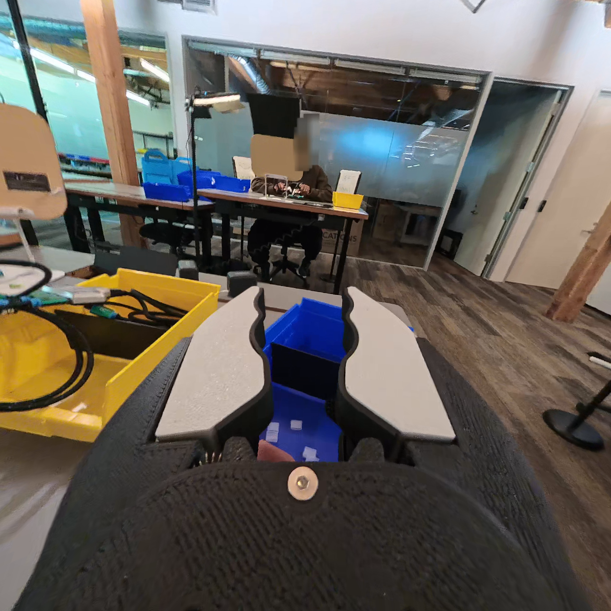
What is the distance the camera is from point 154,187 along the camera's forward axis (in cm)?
182.1

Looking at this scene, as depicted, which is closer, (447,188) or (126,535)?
(126,535)

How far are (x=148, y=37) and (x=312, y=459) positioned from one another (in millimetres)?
4923

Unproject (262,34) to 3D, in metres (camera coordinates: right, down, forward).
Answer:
(-0.514, -3.229, 3.054)

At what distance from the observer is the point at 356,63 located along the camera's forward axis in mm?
3151

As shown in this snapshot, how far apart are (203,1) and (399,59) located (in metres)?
2.360

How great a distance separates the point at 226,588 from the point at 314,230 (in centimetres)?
241.1

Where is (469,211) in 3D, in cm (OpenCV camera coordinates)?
(294.1, -168.8, 458.7)

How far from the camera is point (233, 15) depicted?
9.840 ft

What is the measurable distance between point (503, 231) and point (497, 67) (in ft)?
6.511

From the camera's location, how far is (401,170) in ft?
11.669

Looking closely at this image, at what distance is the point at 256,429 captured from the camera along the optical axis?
0.074 meters

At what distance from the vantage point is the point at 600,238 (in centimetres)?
246.2

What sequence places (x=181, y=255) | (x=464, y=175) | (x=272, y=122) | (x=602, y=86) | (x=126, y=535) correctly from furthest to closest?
(x=464, y=175), (x=602, y=86), (x=181, y=255), (x=272, y=122), (x=126, y=535)

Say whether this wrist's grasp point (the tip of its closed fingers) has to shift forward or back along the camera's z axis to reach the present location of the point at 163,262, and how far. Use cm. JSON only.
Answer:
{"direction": "forward", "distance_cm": 62.0}

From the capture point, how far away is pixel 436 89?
3.192 m

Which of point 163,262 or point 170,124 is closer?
point 163,262

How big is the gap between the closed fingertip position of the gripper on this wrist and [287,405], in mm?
286

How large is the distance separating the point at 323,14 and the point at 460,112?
78.86 inches

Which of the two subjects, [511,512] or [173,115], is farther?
[173,115]

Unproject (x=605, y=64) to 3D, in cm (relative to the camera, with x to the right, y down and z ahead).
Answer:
(339.2, -272.6, 289.9)

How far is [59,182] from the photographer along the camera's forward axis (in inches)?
23.77

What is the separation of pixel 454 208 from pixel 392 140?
7.206 feet

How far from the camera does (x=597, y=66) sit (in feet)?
9.541

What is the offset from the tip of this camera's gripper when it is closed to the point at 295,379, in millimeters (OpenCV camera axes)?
(-16, 125, 260)

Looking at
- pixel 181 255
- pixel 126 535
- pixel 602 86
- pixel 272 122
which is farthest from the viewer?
pixel 602 86

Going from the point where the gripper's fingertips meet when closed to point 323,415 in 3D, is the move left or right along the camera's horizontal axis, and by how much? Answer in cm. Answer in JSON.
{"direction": "right", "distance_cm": 2.7}
